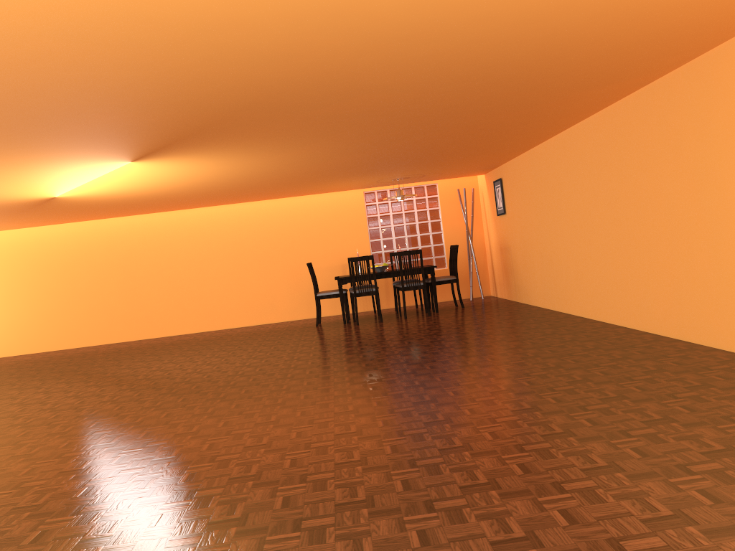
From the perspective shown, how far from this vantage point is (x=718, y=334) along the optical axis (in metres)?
3.79

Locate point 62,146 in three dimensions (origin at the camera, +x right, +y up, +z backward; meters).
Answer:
(-1.89, 0.81, -3.96)

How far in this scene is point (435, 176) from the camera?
327 inches

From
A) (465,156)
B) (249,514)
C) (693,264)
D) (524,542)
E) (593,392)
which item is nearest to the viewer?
(524,542)

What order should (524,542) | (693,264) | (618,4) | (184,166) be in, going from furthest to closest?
(184,166) → (693,264) → (618,4) → (524,542)

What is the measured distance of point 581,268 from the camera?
227 inches

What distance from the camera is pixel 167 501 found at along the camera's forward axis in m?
2.35

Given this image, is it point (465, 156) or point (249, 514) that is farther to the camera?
point (465, 156)

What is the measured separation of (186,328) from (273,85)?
6447 millimetres

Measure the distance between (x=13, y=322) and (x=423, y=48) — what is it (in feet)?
26.7

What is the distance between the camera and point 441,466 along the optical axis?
2364mm

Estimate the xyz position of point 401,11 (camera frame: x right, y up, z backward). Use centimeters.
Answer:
(13, 100, -241)

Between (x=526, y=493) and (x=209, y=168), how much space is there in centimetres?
424

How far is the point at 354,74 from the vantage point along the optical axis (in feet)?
10.4

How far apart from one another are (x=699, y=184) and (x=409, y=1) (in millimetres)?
2399

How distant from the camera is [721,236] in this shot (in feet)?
12.0

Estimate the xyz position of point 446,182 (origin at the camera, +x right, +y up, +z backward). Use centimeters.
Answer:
(115, 134, -920)

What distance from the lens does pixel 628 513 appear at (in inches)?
70.9

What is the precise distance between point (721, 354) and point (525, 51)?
208 cm

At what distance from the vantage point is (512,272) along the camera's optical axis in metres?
8.04

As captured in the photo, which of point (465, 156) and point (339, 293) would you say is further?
point (339, 293)

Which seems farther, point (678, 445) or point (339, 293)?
point (339, 293)

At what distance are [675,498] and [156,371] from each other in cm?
479
